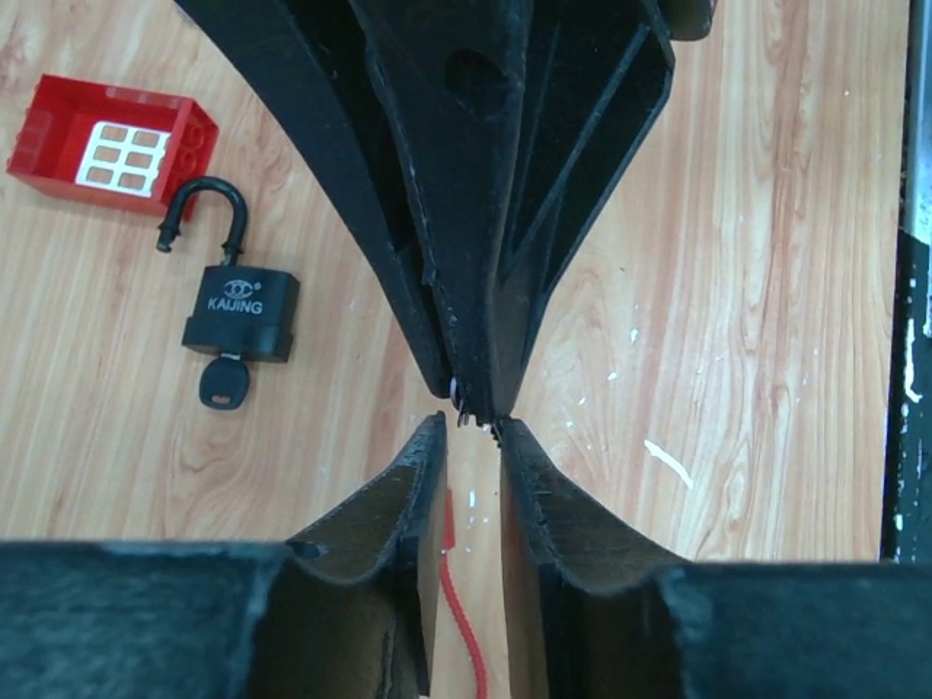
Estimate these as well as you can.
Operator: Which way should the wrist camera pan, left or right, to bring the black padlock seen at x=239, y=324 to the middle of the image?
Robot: Left
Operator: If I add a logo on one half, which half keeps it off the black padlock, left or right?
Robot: Right
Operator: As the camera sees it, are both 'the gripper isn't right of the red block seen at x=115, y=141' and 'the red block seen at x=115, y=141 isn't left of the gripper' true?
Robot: No
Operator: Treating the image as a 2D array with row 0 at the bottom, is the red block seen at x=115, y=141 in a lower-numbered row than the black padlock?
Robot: No
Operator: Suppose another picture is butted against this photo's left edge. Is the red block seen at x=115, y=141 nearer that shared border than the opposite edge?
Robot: Yes
